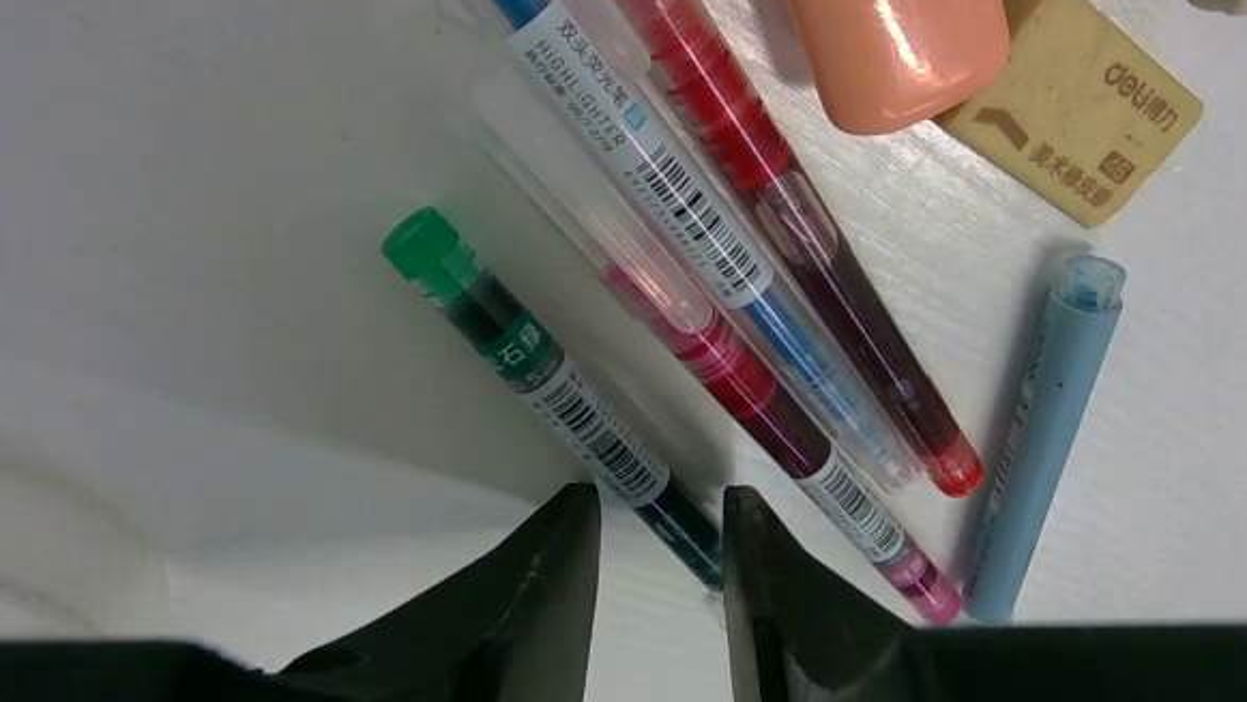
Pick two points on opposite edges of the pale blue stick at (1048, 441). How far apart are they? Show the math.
Actual span ≈ 1.1 cm
Edges: (1009, 430), (1071, 448)
Span in the image = √((1071 - 1009)² + (448 - 430)²) = 65 px
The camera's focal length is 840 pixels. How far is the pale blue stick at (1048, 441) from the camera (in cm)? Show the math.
Distance from the camera = focal length · actual span / span in the image = 840 · 1.1 / 65 = 14.2 cm
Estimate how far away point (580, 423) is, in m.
0.131
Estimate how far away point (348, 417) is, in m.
0.129
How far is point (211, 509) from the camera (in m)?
0.135
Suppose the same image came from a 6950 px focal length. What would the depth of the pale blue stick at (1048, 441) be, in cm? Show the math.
Distance from the camera = focal length · actual span / span in the image = 6950 · 1.1 / 65 = 117.6 cm
